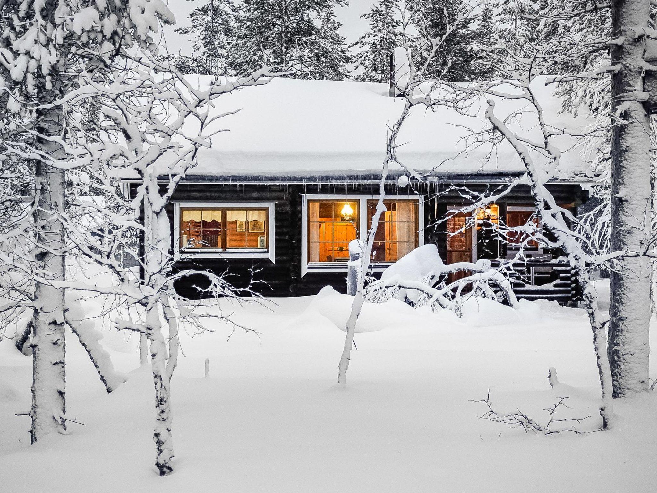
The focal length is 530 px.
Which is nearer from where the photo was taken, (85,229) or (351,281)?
(85,229)

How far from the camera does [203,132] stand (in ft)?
41.8

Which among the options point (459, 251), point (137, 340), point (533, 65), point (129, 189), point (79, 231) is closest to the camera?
point (79, 231)

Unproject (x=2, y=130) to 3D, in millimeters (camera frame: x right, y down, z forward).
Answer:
(-2916, -1040, 4695)

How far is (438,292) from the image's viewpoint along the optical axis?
33.0 feet

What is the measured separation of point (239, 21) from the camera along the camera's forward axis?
25109 millimetres

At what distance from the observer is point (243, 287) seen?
510 inches

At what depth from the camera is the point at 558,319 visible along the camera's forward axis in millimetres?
10414

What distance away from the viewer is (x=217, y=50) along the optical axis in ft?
21.2

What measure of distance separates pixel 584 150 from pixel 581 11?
6.13m

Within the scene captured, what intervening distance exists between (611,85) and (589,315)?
259cm

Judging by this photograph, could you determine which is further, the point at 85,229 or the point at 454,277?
the point at 454,277

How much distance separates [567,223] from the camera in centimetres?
1381

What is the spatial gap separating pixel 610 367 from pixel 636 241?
3.95 feet

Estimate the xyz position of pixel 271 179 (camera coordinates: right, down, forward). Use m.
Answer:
(-1.28, -1.51, 11.88)

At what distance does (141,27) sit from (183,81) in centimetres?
119

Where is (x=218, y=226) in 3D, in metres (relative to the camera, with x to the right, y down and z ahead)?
(-2.79, -0.50, 13.35)

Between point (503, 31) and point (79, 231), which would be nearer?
point (79, 231)

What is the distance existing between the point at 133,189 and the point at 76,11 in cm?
860

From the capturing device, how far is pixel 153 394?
5625 mm

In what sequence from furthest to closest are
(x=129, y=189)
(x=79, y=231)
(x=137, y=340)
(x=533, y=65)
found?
(x=129, y=189)
(x=137, y=340)
(x=533, y=65)
(x=79, y=231)

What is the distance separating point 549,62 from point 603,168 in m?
6.00

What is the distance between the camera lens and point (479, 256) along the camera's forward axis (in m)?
13.3
